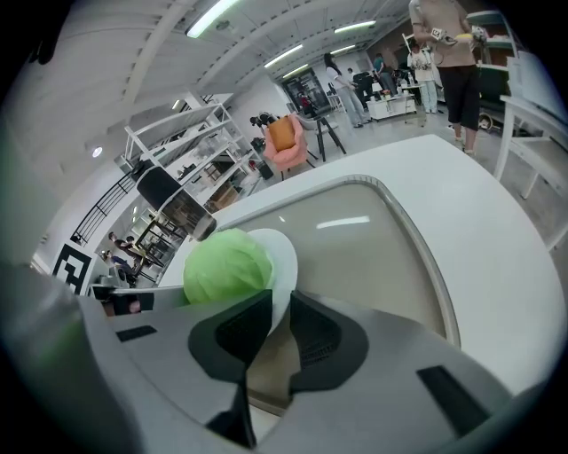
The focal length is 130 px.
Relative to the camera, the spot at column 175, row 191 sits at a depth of 26.3 centimeters.
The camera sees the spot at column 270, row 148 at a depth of 191.4 centimeters.
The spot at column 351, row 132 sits 224.3 centimeters from the camera.
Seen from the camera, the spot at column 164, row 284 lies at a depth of 32.8 centimeters.
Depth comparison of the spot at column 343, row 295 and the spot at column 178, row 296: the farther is the spot at column 178, row 296.
